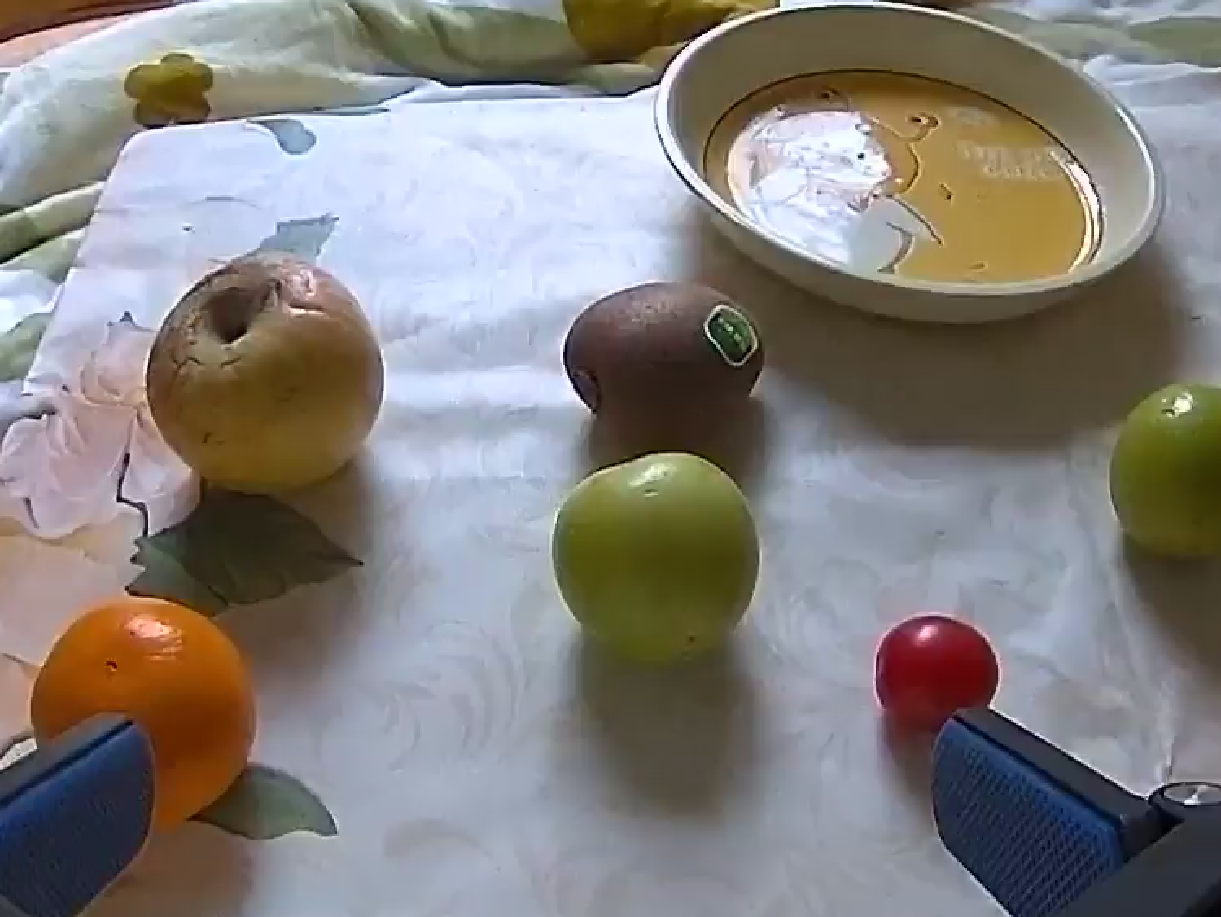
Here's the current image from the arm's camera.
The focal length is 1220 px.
In relation to the yellow apple, is the kiwi right or left in the image? -> right
In this photo, with respect to the kiwi, does the empty cream plate at 1129,157 appear left or right? -> right
Would a finger opening of 13 centimetres be too small for the yellow apple? Yes or no? -> no
Image question: is the empty cream plate at 1129,157 up or down from the kiwi? -> up
Considering only the image's vertical axis, to reach the yellow apple, which way does the empty cream plate at 1129,157 need to move? -> down
